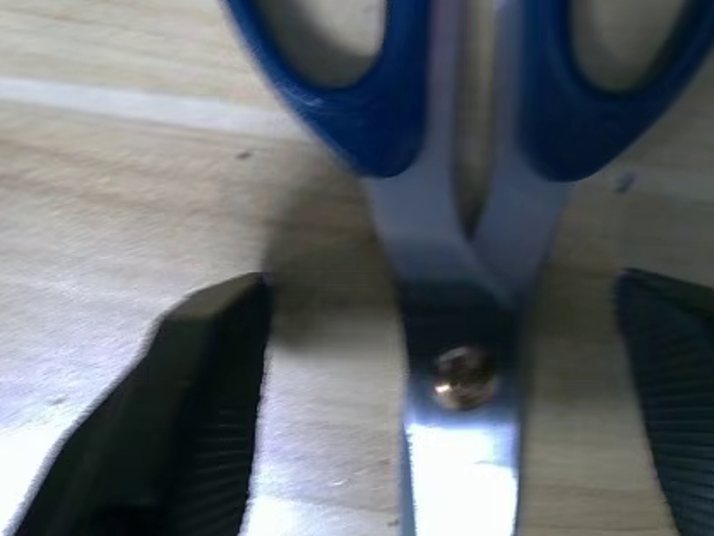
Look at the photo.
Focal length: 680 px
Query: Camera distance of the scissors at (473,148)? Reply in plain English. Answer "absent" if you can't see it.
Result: In camera coordinates, the scissors at (473,148) has a depth of 9.9 cm.
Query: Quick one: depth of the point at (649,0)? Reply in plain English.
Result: The point at (649,0) sits 9.8 cm from the camera.
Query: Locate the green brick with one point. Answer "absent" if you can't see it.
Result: absent
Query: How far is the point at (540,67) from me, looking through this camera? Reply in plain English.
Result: From the viewpoint of this photo, the point at (540,67) is 9.5 cm away.
